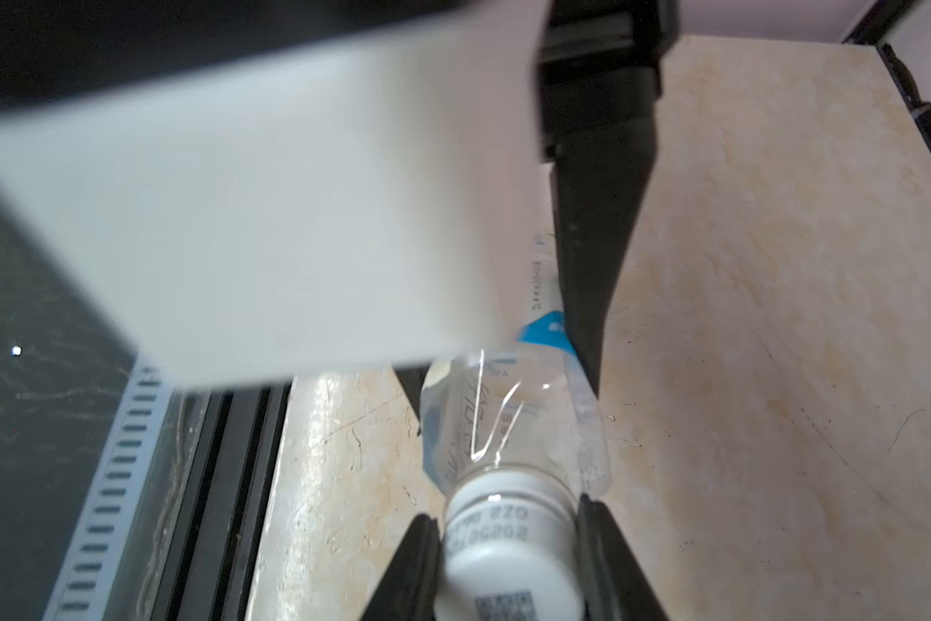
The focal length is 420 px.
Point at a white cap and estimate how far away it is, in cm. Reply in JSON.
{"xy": [507, 601], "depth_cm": 8.0}
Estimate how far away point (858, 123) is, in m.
0.514
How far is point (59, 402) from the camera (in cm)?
34.2
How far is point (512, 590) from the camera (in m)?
0.080
